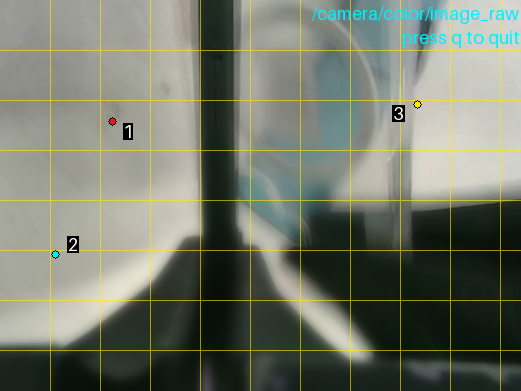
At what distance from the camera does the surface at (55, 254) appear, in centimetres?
22 centimeters.
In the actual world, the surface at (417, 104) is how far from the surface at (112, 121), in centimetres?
22 centimeters.
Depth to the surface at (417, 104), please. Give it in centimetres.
36 centimeters.
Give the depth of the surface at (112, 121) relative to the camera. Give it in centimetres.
22 centimeters.
